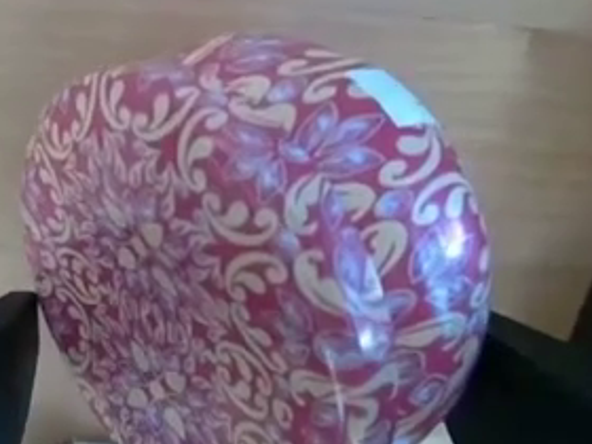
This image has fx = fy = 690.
(1) Work out which of the surface at 495,216 and the surface at 396,136 is closer to the camera.
Solution: the surface at 396,136
(2) Work out which of the surface at 259,121 and the surface at 66,309 is closer to the camera.
Solution: the surface at 259,121
(3) If I'm looking through this camera, how far away is the surface at 125,252, in inches?
Solution: 3.4 inches
